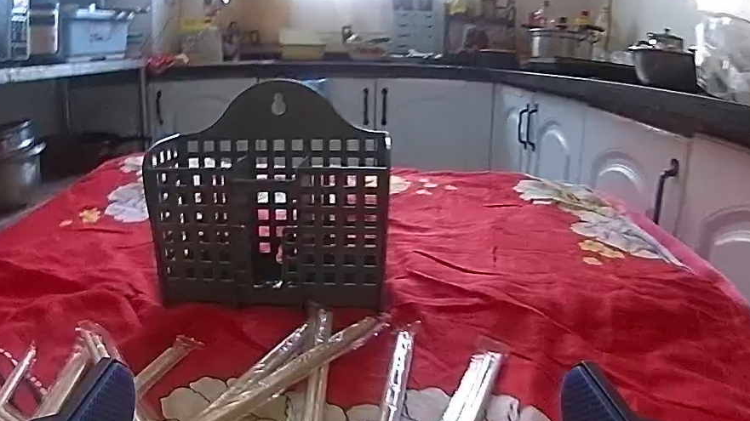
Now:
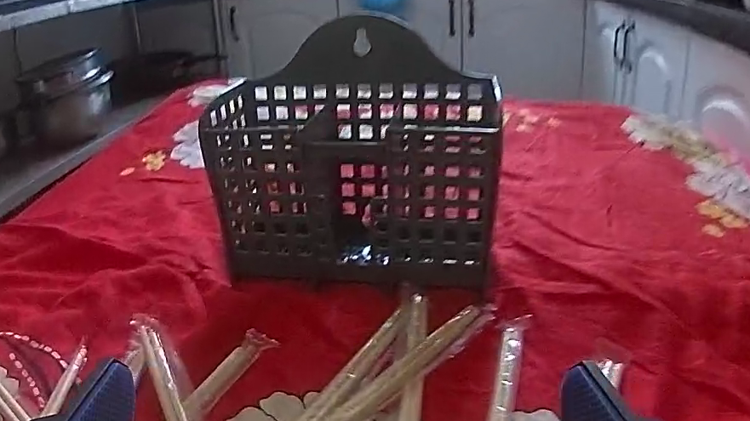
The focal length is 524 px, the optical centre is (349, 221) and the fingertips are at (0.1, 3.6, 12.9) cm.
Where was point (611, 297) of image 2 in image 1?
[492, 306]
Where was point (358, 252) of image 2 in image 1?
[272, 279]
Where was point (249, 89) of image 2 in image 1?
[183, 142]
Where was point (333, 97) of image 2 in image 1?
[253, 150]
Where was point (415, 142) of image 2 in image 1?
[320, 180]
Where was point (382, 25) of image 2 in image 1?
[297, 89]
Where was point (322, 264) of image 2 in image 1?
[241, 289]
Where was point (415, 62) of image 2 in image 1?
[323, 121]
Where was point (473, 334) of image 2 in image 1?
[371, 336]
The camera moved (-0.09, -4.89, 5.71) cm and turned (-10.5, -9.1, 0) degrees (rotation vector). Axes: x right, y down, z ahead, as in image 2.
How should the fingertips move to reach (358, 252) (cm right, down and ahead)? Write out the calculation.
Match in image 1: (272, 279)
Lens distortion: small
Corrected for the turn = (272, 279) rotated by (10.5, 9.1, 0) degrees = (356, 182)
Shift in y = 182 - 252 = -70 px
Pixels from centre = 182 - 221 = -39 px
Depth = (focal length * move down - pixels from centre * move ahead) / shift = (524 * (-4.89) - (-39) * 5.71) / (-70) = (-2562.36 - (-222.69)) / (-70) = -2339.67 / (-70) = 33.4 cm
Right of the camera = (x - centre x) * depth / focal length = (358 - 349) * 33.4 / 524 = 0.6 cm
Down from the camera = (y - centre y) * depth / focal length = (252 - 221) * 33.4 / 524 = 2.0 cm
From the fingertips = (right, down, depth) - fingertips = (0.6, 2.0, 33.4) - (0.1, 3.6, 12.9) = (0.5, -1.6, 20.5) cm
Would closing now pinch that exact spot? no
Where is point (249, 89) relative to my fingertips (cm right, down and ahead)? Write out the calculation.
Match in image 1: (183, 142)
Lens distortion: small
Corrected for the turn = (183, 142) rotated by (10.5, 9.1, 0) degrees = (266, 45)
Shift in y = 45 - 89 = -44 px
Pixels from centre = 45 - 221 = -176 px
Depth = (focal length * move down - pixels from centre * move ahead) / shift = (524 * (-4.89) - (-176) * 5.71) / (-44) = (-2562.36 - (-1004.96)) / (-44) = -1557.4 / (-44) = 35.4 cm
Right of the camera ≈ -7.0 cm
Down from the camera ≈ -9.3 cm
From the fingertips = (right, down, depth) - fingertips = (-7.0, -9.3, 35.4) - (0.1, 3.6, 12.9) = (-7.1, -12.9, 22.5) cm
Would closing now pinch that exact spot? no
